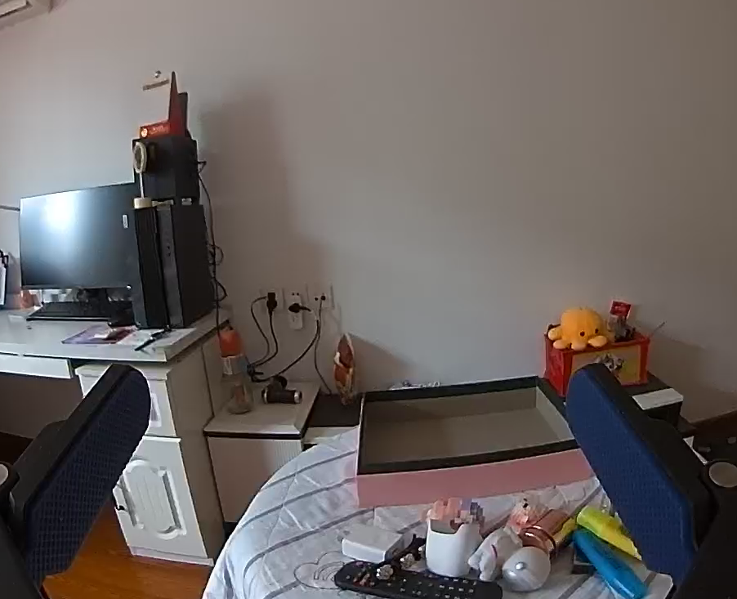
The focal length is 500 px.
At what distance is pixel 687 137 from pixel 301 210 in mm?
1462

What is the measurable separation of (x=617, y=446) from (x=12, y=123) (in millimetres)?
2349

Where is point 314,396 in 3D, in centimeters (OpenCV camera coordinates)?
(-17.5, 32.1, 162.5)

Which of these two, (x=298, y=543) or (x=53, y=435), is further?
(x=298, y=543)

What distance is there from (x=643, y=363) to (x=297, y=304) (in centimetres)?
117.5

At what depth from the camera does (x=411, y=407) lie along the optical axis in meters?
0.763

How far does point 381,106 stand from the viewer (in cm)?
158.7

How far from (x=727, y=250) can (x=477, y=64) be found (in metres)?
1.217

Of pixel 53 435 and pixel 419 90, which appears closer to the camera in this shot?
pixel 53 435

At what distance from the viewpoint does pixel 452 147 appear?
1.597 m

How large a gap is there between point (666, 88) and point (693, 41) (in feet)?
0.904

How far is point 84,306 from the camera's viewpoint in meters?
1.629

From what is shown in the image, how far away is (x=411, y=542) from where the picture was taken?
474 mm

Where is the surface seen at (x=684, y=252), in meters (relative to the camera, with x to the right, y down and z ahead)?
(1.180, -0.130, 1.613)

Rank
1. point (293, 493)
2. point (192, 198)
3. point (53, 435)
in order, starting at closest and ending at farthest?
point (53, 435) < point (293, 493) < point (192, 198)

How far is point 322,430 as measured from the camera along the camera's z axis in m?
1.448

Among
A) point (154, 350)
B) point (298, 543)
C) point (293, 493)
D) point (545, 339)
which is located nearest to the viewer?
point (298, 543)

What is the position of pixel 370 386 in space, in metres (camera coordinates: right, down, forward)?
(0.008, 0.304, 1.734)

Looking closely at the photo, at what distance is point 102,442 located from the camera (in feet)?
0.287

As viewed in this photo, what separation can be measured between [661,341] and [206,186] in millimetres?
1760

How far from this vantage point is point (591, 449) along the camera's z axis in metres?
0.099

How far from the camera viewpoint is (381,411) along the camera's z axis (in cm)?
76.3

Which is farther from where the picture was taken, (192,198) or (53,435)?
(192,198)
